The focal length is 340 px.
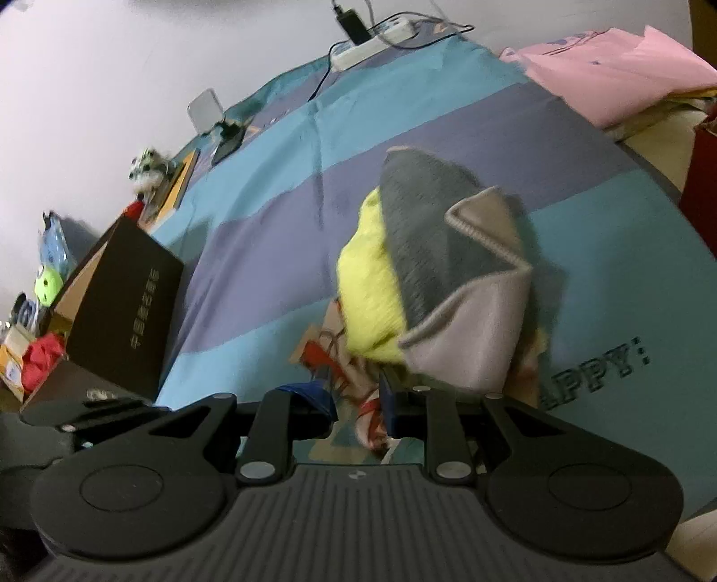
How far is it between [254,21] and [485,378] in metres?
0.69

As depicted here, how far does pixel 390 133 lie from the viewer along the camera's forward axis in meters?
0.30

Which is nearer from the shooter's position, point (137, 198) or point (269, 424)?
point (269, 424)

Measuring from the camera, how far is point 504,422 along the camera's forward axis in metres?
0.08

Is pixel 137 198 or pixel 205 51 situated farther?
pixel 137 198

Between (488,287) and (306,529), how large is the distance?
3.78 inches

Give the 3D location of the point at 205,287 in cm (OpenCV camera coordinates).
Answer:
(-15.8, -0.6, 31.6)

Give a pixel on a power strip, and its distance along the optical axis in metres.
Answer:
[374, 43], 0.448 metres

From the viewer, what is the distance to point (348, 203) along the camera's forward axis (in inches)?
10.71

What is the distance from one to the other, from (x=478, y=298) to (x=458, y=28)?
1.713 ft

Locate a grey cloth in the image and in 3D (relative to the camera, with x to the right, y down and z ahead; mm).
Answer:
(429, 223), at (34, -33, 156)

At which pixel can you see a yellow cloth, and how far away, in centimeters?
[368, 286], 16.1 centimeters

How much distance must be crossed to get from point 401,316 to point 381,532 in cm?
10.9

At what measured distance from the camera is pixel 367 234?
0.18 m

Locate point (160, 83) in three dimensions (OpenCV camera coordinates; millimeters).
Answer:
(-420, -445, 507)

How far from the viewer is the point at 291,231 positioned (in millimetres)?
290

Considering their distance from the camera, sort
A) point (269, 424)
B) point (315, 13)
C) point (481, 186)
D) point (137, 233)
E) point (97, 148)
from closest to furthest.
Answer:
1. point (269, 424)
2. point (481, 186)
3. point (137, 233)
4. point (315, 13)
5. point (97, 148)

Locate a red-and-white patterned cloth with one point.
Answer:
(369, 416)

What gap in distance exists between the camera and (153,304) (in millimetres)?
311

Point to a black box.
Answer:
(120,305)

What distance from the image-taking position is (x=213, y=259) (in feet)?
1.10

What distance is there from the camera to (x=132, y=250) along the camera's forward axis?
0.30 metres
